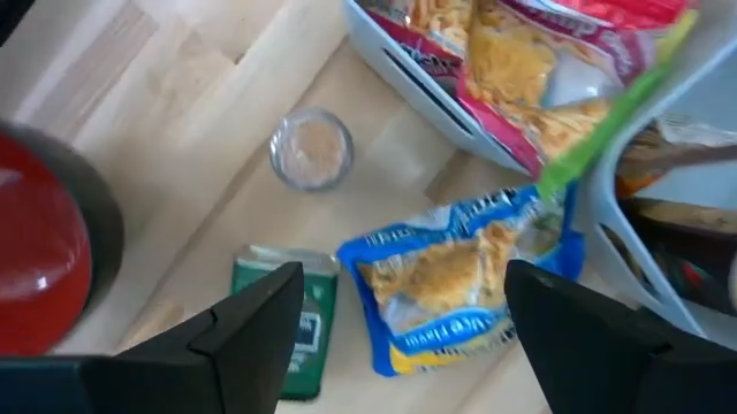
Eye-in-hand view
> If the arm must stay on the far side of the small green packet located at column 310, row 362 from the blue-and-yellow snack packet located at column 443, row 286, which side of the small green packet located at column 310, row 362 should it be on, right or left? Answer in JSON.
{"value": "left"}
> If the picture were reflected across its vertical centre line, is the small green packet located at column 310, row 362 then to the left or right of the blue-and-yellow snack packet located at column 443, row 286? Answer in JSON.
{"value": "right"}
